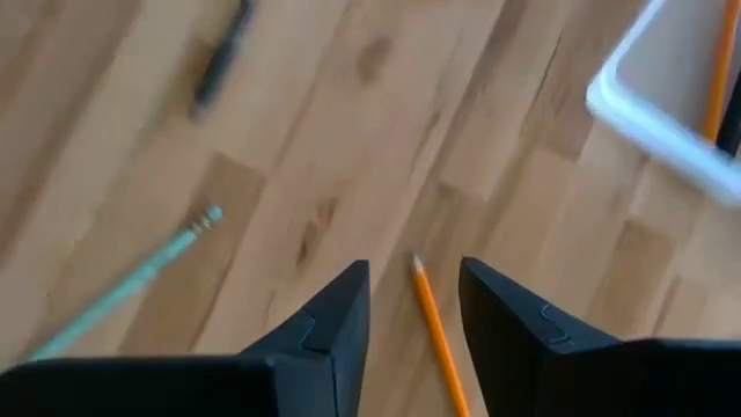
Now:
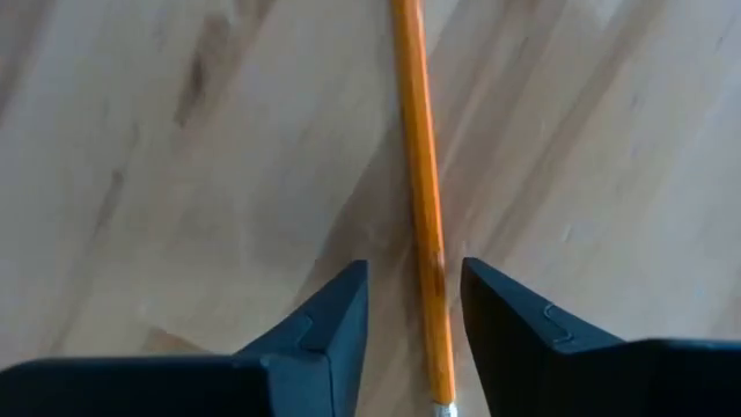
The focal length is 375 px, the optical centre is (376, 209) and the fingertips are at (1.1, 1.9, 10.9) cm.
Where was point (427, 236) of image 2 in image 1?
[428, 294]
